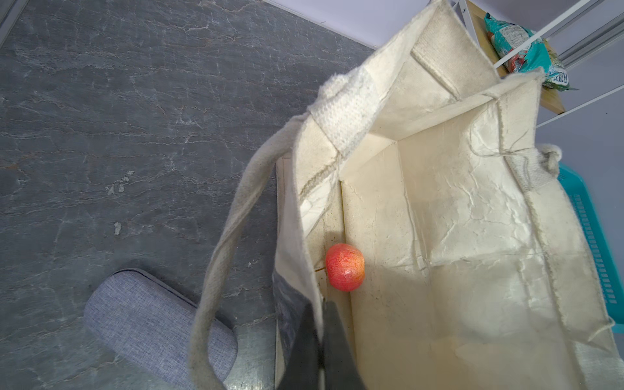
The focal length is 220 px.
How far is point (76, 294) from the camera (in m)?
0.233
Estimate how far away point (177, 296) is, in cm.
24.8
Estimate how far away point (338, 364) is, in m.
0.064
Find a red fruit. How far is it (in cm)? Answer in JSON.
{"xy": [343, 257], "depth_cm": 30.2}
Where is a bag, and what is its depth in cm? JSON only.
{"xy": [419, 176], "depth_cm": 28.5}
